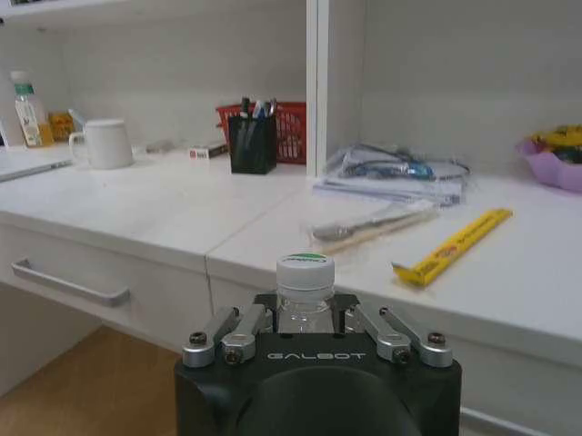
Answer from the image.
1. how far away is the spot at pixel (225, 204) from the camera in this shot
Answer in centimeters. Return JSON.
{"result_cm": 53.3}
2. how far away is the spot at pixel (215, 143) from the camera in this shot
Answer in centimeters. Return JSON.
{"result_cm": 87.3}
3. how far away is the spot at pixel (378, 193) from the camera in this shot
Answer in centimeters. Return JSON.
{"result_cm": 54.2}
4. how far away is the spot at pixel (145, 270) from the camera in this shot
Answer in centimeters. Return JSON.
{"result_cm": 43.3}
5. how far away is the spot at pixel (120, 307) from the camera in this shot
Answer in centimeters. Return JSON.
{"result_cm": 48.4}
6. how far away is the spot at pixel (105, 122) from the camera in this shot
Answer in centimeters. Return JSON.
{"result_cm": 74.8}
